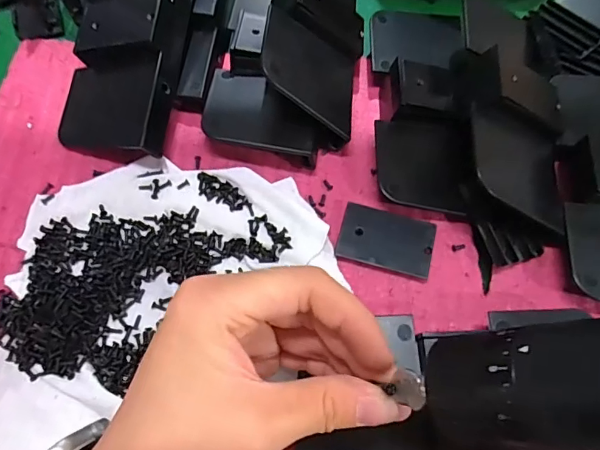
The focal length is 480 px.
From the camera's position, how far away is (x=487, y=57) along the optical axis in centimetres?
29.1

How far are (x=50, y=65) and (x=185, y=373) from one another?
0.889ft

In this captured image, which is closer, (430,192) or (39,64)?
(430,192)

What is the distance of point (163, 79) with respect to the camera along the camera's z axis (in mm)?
301

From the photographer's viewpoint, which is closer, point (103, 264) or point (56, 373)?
point (56, 373)

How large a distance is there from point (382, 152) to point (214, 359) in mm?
178

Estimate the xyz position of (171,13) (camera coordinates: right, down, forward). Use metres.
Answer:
(-0.083, -0.137, 0.312)

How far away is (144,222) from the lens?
0.289 metres

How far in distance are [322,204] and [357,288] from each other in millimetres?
58

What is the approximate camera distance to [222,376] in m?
0.172

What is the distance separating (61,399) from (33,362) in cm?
2.4

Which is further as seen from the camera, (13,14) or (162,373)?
(13,14)

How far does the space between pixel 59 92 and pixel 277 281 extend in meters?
0.242

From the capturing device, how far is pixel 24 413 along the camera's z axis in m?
0.245

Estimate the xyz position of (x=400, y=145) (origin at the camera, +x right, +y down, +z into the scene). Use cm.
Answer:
(6.4, -5.1, 30.5)

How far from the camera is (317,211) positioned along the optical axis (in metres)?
0.299

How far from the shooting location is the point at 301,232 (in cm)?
28.8

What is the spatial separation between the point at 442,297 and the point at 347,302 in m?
0.121

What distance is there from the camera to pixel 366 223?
28.9cm

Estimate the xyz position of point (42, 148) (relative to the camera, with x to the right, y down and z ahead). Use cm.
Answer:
(-16.5, -4.9, 31.0)

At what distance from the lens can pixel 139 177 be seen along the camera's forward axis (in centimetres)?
30.2

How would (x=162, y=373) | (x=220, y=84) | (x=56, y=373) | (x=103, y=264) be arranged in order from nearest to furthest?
(x=162, y=373)
(x=56, y=373)
(x=103, y=264)
(x=220, y=84)

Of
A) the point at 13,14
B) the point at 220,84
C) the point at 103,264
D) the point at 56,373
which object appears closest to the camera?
the point at 56,373
